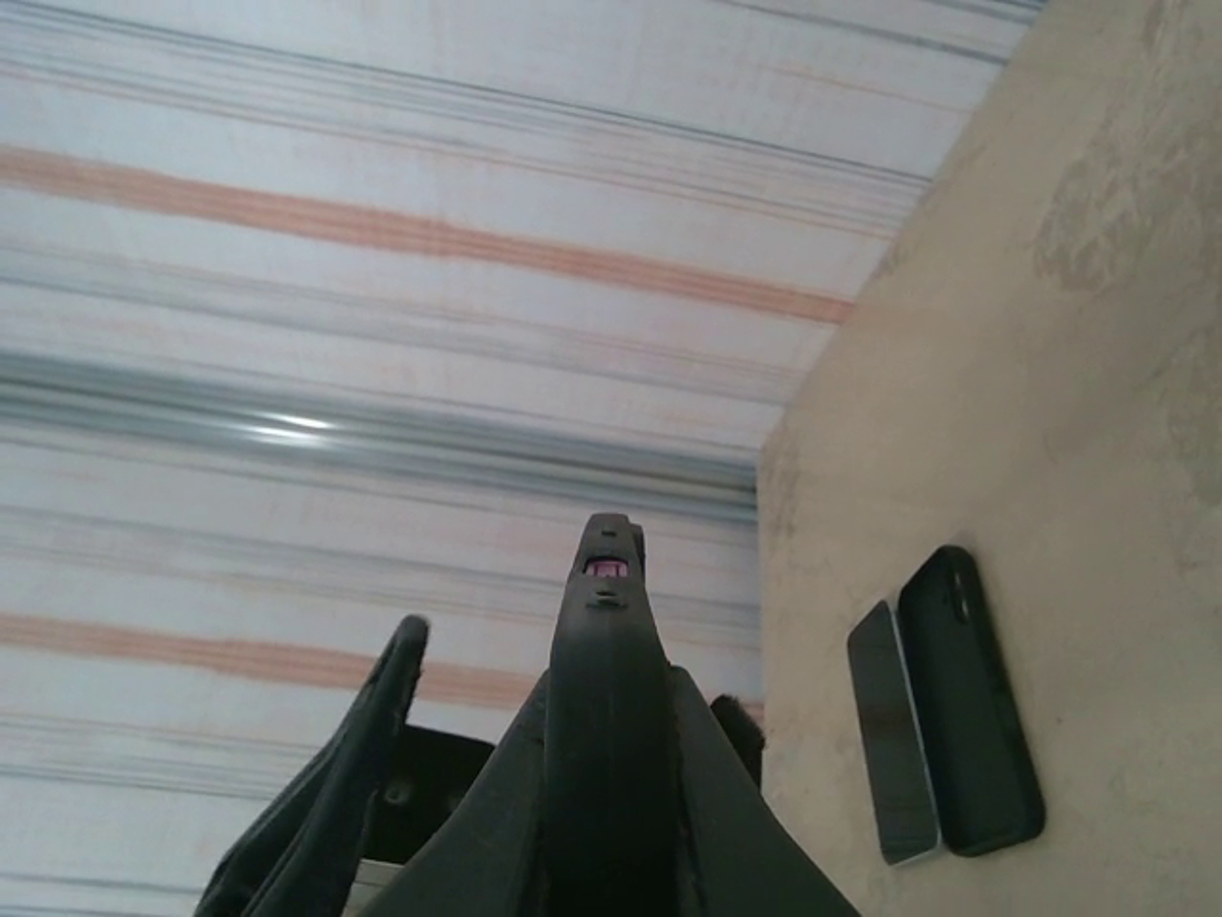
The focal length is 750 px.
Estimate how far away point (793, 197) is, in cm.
54.8
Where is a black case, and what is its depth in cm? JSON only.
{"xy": [970, 698], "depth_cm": 38.7}
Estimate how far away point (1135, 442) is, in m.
0.311
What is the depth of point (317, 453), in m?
0.834
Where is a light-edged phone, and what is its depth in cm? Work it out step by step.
Position in the image: (892, 736)
Edges: (870, 611), (913, 856)
Span in pixels = sqrt((913 - 870)^2 + (856 - 611)^2) = 249 px
Actual span: about 14.4 cm
Depth = focal length * actual span / span in pixels = 750 * 14.4 / 249 = 43.4 cm
